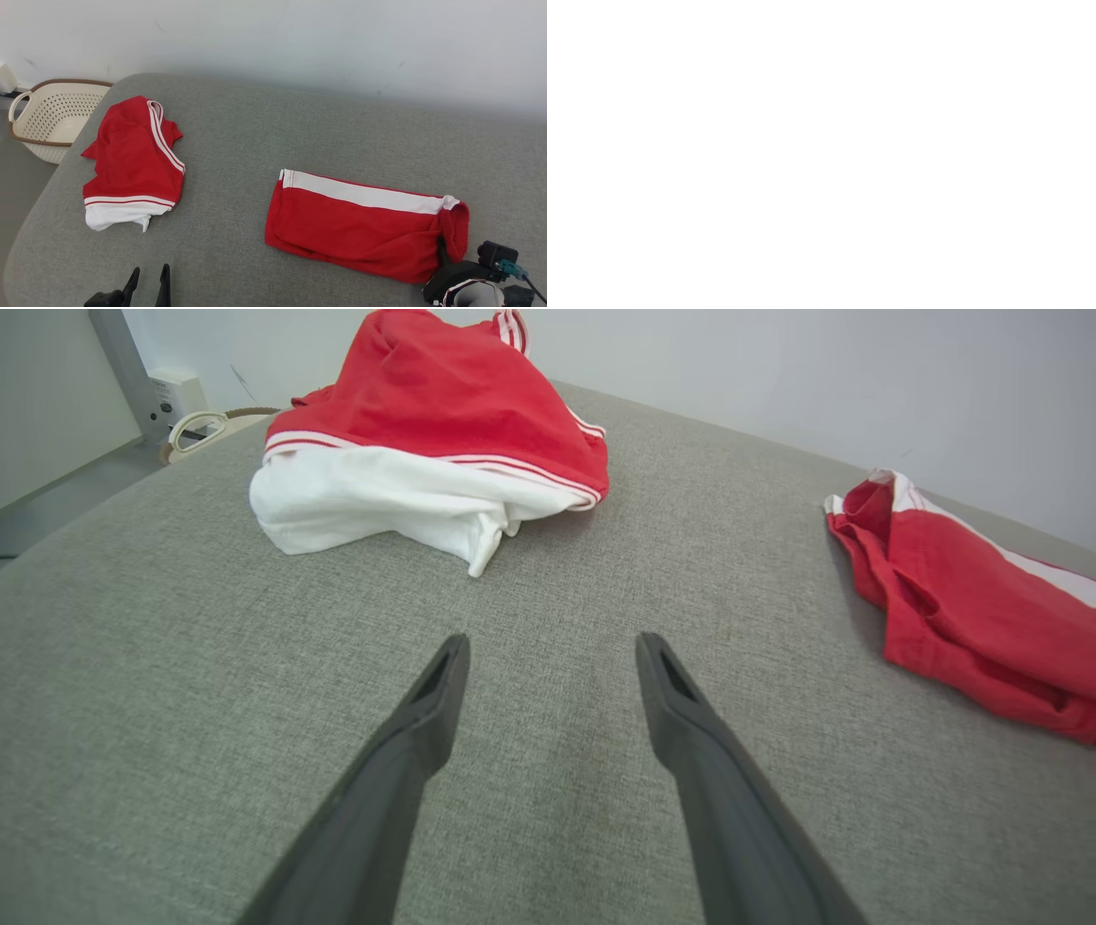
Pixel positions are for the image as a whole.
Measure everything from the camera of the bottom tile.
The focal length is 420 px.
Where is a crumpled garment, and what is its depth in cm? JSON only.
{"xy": [427, 413], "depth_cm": 19.2}
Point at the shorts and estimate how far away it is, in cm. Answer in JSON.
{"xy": [968, 618], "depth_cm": 17.3}
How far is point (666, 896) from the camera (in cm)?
12.1
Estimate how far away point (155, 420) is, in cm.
67.1
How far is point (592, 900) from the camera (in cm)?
11.9
